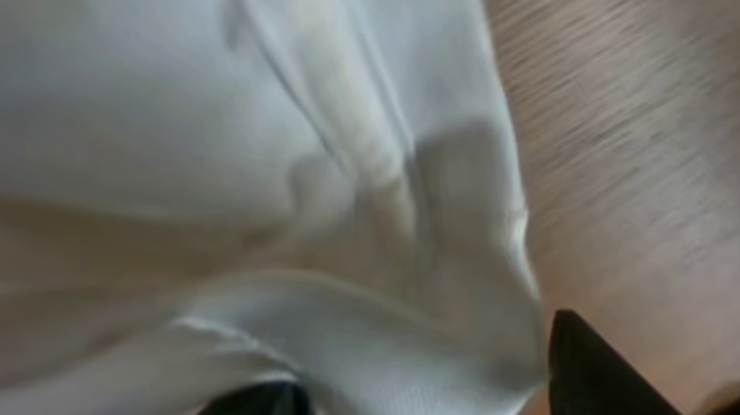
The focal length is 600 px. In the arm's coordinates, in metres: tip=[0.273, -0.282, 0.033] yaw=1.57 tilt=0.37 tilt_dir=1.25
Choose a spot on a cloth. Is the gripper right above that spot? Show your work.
Cloth: at (189, 192)
Where the gripper would land: (373, 187)
Offset right in the image: about -0.036 m
Offset up in the image: about 0.007 m
Image right, in the arm's axes = (cos(yaw), sin(yaw)) = (cos(1.57), sin(1.57)) = (0.001, 1.000)
Image up, in the arm's axes = (-sin(yaw), cos(yaw)) = (-1.000, 0.001)
Move = offset right * image right + offset up * image up = -0.036 * (0.001, 1.000) + 0.007 * (-1.000, 0.001) = (-0.007, -0.036) m
Target = tip + move = (0.273, -0.282) + (-0.007, -0.036) = (0.266, -0.318) m
Length of the move = sqrt((-0.007)^2 + (-0.036)^2) = 0.037 m
Lined up (within 0.02 m)? 0.037 >= 0.02, so no
